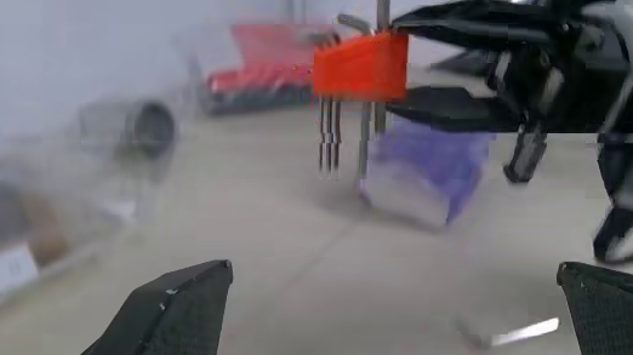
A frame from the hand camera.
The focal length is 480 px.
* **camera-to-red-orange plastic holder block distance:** 21 cm
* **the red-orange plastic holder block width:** 3 cm
